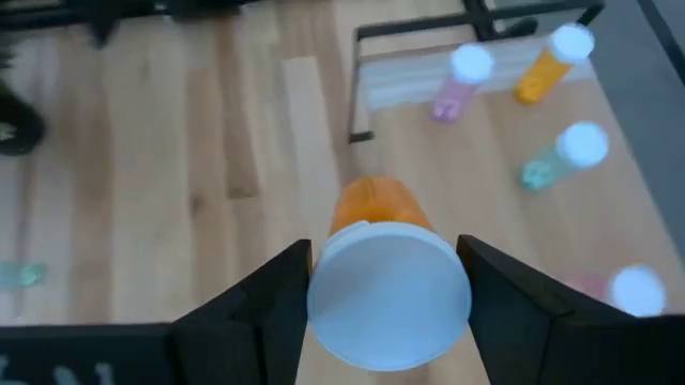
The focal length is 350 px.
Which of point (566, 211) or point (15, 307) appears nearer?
point (566, 211)

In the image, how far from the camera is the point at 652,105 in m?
1.366

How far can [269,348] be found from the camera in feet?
0.229

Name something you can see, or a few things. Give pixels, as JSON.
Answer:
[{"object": "orange bottle", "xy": [377, 219]}]

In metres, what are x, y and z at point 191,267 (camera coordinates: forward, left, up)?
(0.377, 0.170, -0.079)

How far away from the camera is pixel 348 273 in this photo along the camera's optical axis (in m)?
0.085

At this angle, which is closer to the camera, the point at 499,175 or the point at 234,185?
the point at 499,175

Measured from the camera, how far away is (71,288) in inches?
14.42

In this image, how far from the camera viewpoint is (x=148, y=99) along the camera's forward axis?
0.437 metres

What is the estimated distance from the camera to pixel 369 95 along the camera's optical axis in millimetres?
279

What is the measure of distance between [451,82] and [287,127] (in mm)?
246

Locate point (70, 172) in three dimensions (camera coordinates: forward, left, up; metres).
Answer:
(0.405, 0.327, 0.027)

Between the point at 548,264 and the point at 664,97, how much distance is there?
1669 millimetres

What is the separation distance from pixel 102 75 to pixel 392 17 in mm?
396

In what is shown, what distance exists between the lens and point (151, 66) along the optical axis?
0.452 metres

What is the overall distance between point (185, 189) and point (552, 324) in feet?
1.348

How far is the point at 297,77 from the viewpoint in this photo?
45.3 centimetres

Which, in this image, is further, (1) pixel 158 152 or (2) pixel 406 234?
(1) pixel 158 152
